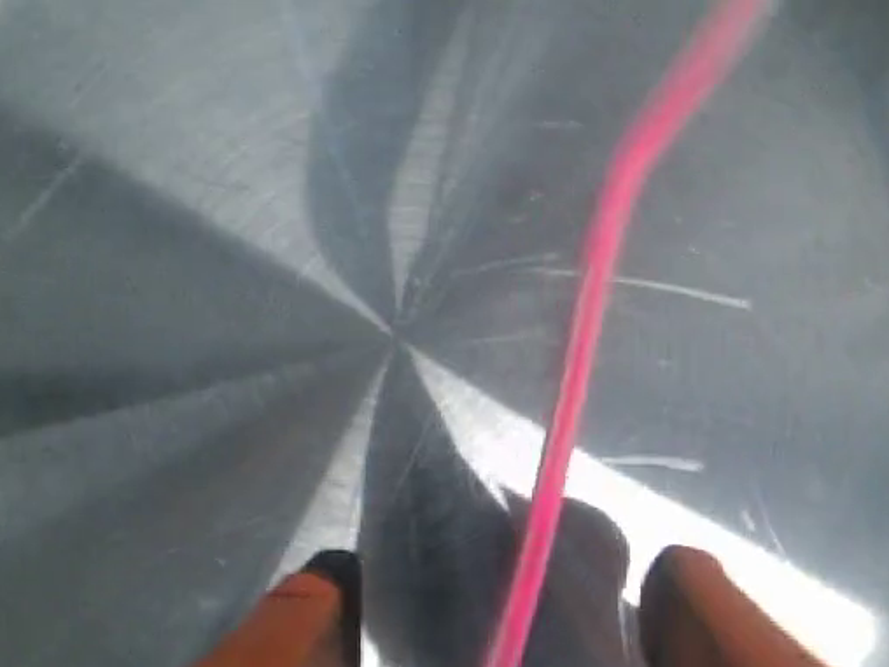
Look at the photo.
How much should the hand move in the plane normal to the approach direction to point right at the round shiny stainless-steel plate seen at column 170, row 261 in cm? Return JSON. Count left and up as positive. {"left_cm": 6.1, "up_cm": 3.8}
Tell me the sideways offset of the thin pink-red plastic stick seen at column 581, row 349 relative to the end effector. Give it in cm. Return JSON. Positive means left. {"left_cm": -1.4}
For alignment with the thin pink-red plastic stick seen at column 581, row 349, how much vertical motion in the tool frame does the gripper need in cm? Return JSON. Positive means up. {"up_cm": 2.1}
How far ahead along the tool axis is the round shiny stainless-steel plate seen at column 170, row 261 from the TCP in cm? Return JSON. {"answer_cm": 5.3}
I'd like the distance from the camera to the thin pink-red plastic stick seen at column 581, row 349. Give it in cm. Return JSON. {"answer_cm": 16.3}
